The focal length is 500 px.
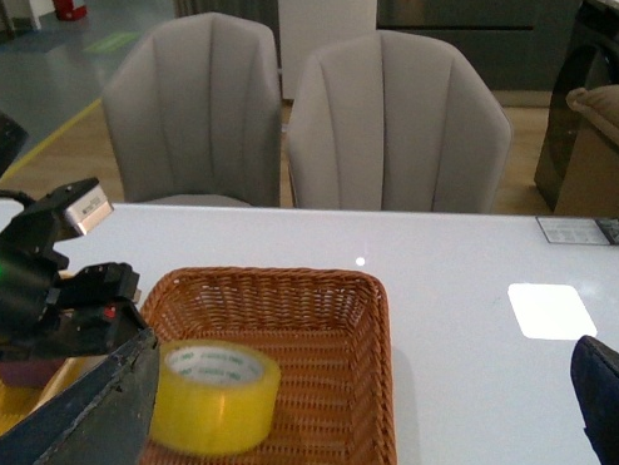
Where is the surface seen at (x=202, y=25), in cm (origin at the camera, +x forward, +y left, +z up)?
(120.0, 25.5, 49.4)

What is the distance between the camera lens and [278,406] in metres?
0.477

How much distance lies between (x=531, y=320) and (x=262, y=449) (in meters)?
0.366

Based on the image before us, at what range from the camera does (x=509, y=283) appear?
667 millimetres

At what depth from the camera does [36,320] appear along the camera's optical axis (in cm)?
30.2

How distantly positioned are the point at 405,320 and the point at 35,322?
1.328 feet

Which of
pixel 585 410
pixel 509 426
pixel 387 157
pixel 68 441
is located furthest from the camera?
pixel 387 157

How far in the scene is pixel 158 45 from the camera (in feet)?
4.040

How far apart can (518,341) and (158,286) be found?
16.19 inches

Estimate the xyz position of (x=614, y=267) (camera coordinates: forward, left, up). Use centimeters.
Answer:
(69.9, -43.9, -5.0)

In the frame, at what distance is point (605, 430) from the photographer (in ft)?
0.282

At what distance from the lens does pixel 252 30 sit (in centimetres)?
114.7

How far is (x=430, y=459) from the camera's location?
0.440m

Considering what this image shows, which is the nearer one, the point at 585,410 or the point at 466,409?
the point at 585,410

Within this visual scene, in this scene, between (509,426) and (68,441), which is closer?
(68,441)

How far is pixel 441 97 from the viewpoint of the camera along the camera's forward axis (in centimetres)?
106.9

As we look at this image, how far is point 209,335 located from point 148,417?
18.91 inches

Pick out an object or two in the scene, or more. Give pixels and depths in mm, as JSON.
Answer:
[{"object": "tape", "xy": [214, 397], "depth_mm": 339}]
